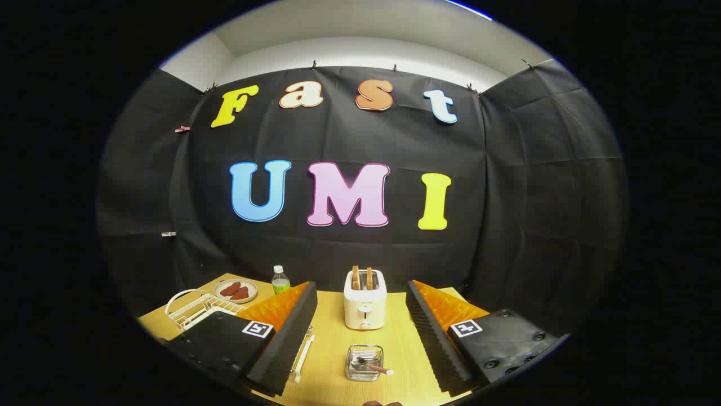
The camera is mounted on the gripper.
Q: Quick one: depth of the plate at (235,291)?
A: 52.6 centimeters
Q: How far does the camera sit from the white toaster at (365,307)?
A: 41.8 centimeters
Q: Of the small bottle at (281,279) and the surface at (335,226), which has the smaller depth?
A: the small bottle at (281,279)
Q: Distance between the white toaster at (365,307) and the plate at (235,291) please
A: 53.4 centimeters
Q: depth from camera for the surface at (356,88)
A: 71.8 centimeters
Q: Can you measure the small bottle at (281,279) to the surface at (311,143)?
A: 61.7 centimeters
